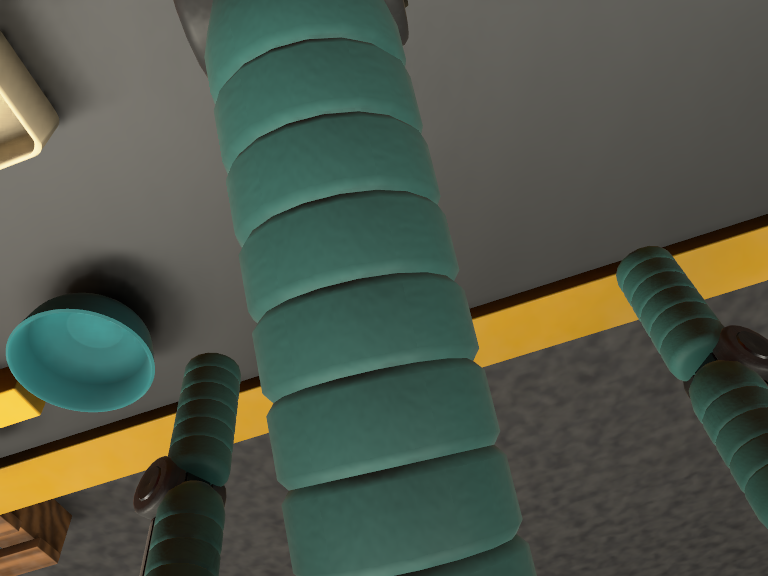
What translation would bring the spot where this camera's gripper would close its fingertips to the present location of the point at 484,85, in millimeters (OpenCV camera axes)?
(68, -123, 312)

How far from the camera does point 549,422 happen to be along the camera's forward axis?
6.435ft

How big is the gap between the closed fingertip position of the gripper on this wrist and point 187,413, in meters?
0.074

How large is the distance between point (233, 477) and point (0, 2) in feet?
5.672

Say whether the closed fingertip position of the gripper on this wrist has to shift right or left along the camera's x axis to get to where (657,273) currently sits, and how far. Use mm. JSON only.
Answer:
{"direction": "right", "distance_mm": 67}

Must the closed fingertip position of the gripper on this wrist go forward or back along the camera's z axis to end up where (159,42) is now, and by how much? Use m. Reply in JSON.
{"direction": "forward", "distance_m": 0.276}

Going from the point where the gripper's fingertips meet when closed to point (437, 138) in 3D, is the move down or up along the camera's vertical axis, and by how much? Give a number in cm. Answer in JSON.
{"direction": "up", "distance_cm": 9.1}

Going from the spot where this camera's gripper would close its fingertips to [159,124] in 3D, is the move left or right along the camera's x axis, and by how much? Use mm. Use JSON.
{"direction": "left", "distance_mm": 159}

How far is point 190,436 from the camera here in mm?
174

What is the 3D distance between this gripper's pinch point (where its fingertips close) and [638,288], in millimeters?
66

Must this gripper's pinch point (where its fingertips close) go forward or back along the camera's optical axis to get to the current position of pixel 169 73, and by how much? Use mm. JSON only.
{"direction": "forward", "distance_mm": 288}

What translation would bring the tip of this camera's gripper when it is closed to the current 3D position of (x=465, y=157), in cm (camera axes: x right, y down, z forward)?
(5.8, -7.9, 34.5)

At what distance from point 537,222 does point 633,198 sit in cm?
7.8

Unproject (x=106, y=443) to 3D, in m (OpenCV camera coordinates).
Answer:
(-0.260, 0.145, 0.652)

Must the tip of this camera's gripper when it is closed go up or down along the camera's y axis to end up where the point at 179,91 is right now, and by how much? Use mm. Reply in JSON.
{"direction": "up", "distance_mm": 115}

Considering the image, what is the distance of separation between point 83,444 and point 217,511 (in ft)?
1.813

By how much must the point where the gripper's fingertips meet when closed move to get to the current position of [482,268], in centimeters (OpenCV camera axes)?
(8.0, 0.2, 40.9)

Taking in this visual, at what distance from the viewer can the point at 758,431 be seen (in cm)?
14.0

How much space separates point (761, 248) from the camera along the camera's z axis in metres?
0.577

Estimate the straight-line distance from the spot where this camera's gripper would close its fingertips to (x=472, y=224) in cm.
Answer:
38.9
